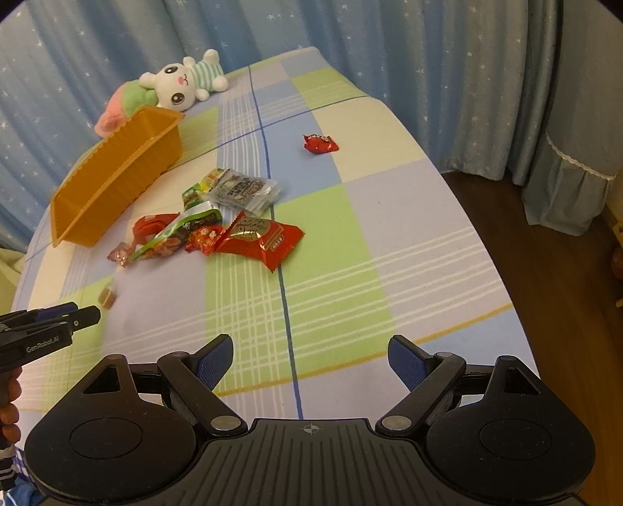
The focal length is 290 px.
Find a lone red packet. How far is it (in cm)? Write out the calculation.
Location: (320, 143)
Edges: (303, 144), (337, 144)
Apparent size = 337 - 303 = 34 px
Physical size ≈ 3.9 cm
Distance = focal length · physical size / apparent size = 290 · 3.9 / 34 = 33.3 cm
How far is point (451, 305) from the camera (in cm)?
19.3
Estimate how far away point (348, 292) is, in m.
0.22
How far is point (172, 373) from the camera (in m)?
0.08
